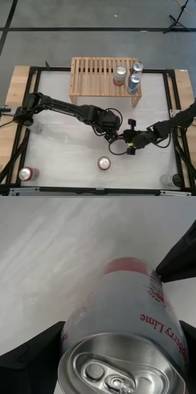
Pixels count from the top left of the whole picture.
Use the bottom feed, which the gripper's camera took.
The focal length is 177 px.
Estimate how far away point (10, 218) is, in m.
0.19
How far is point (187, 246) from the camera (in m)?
0.14
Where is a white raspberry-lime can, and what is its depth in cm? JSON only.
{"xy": [131, 328], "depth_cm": 7.9}
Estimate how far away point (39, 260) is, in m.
0.20
